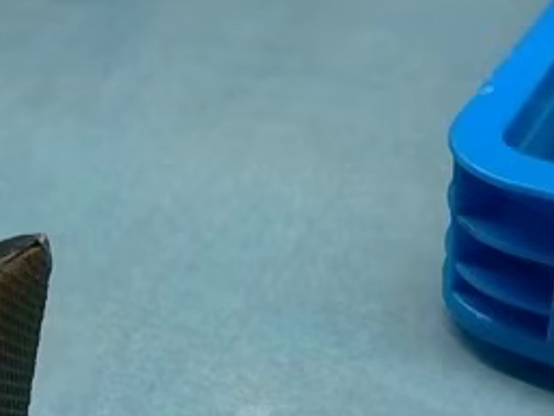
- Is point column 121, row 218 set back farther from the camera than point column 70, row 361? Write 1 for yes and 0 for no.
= 1
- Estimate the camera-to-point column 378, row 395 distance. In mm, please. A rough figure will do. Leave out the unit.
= 254
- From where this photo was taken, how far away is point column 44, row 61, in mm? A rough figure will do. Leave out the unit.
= 449
